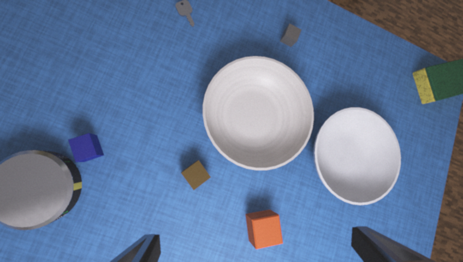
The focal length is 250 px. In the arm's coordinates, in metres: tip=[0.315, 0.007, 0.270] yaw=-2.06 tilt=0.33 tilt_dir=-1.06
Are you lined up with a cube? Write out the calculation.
Cube: at (195, 174)
Spot straight below the gripper: (202, 182)
Error right in the picture ≈ -0.010 m
Error up in the picture ≈ 0.012 m
Picture right, in the arm's axes = (cos(yaw), sin(yaw)) = (cos(-2.06), sin(-2.06)) = (-0.470, -0.883)
Picture up, in the arm's axes = (-sin(yaw), cos(yaw)) = (0.883, -0.470)
Move = error right * picture right + error up * picture up = -0.010 * (-0.470, -0.883) + 0.012 * (0.883, -0.470) = (0.015, 0.003) m
Target = tip + move = (0.315, 0.007) + (0.015, 0.003) = (0.330, 0.010) m
Length of the move = sqrt(0.015^2 + 0.003^2) = 0.015 m
Lined up (within 0.02 m)? 0.015 < 0.02, so yes
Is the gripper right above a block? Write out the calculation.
Block: at (263, 228)
Spot straight below the gripper: (202, 182)
Error right in the picture ≈ 0.073 m
Error up in the picture ≈ -0.058 m
Picture right, in the arm's axes = (cos(yaw), sin(yaw)) = (cos(-2.06), sin(-2.06)) = (-0.470, -0.883)
Picture up, in the arm's axes = (-sin(yaw), cos(yaw)) = (0.883, -0.470)
Move = error right * picture right + error up * picture up = 0.073 * (-0.470, -0.883) + (-0.058) * (0.883, -0.470) = (-0.086, -0.037) m
Target = tip + move = (0.315, 0.007) + (-0.086, -0.037) = (0.229, -0.030) m
Length of the move = sqrt((-0.086)^2 + (-0.037)^2) = 0.094 m
Lined up (within 0.02 m)? 0.094 >= 0.02, so no
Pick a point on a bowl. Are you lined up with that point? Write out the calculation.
Bowl: at (257, 113)
Spot straight below the gripper: (202, 182)
Error right in the picture ≈ 0.082 m
Error up in the picture ≈ 0.093 m
Picture right, in the arm's axes = (cos(yaw), sin(yaw)) = (cos(-2.06), sin(-2.06)) = (-0.470, -0.883)
Picture up, in the arm's axes = (-sin(yaw), cos(yaw)) = (0.883, -0.470)
Move = error right * picture right + error up * picture up = 0.082 * (-0.470, -0.883) + 0.093 * (0.883, -0.470) = (0.044, -0.116) m
Target = tip + move = (0.315, 0.007) + (0.044, -0.116) = (0.359, -0.109) m
Length of the move = sqrt(0.044^2 + (-0.116)^2) = 0.124 m
Lined up (within 0.02 m)? 0.124 >= 0.02, so no
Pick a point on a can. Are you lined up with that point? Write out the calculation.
Can: at (37, 188)
Spot straight below the gripper: (202, 182)
Error right in the picture ≈ -0.179 m
Error up in the picture ≈ 0.007 m, after correcting for the viewing angle (in raw pixels, the point is below the landing spot)
Picture right, in the arm's axes = (cos(yaw), sin(yaw)) = (cos(-2.06), sin(-2.06)) = (-0.470, -0.883)
Picture up, in the arm's axes = (-sin(yaw), cos(yaw)) = (0.883, -0.470)
Move = error right * picture right + error up * picture up = -0.179 * (-0.470, -0.883) + 0.007 * (0.883, -0.470) = (0.090, 0.155) m
Target = tip + move = (0.315, 0.007) + (0.090, 0.155) = (0.405, 0.162) m
Length of the move = sqrt(0.090^2 + 0.155^2) = 0.179 m
Lined up (within 0.02 m)? 0.179 >= 0.02, so no
